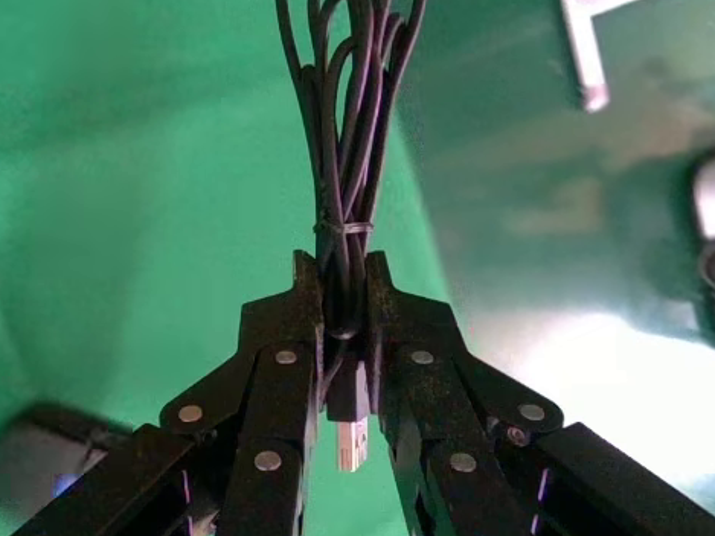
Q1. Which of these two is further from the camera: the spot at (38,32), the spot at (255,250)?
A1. spot at (255,250)

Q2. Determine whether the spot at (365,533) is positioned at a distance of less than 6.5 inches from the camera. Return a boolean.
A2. False

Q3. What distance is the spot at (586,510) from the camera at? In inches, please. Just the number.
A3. 3.6

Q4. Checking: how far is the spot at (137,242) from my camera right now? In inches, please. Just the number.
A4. 12.3

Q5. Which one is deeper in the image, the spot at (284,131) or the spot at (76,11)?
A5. spot at (284,131)

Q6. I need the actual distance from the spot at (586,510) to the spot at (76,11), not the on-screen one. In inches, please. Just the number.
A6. 11.8

